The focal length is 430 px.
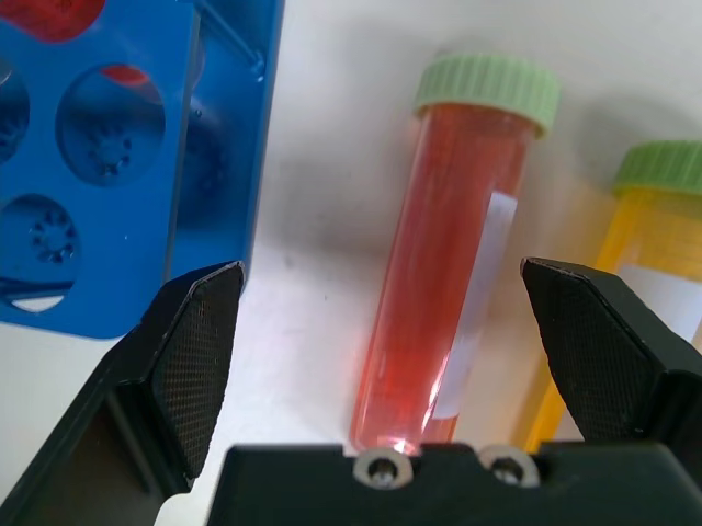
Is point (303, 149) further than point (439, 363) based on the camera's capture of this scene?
Yes

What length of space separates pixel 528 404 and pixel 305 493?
9.8 cm

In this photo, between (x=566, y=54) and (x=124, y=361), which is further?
(x=566, y=54)

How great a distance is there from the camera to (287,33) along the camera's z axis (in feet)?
0.430

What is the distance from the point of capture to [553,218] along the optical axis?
0.404ft

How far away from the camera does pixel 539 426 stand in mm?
124

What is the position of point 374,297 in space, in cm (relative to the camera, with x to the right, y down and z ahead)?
(0.8, 1.1, 13.4)

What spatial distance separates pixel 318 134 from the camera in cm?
13.3

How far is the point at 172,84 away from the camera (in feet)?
0.302

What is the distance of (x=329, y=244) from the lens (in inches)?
5.31

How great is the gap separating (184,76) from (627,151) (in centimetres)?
11.6

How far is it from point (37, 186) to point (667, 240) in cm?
14.4

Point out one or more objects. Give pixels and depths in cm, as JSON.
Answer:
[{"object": "yellow tube", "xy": [642, 258], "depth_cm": 10.2}, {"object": "red tube", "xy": [444, 275], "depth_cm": 10.5}]

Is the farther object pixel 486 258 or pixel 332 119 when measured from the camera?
pixel 332 119

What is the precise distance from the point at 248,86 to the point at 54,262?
8.3cm

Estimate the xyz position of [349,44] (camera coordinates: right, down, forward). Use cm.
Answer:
(0.0, -6.6, 13.0)

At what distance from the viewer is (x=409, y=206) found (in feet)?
0.368

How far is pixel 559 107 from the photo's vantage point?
12.1cm
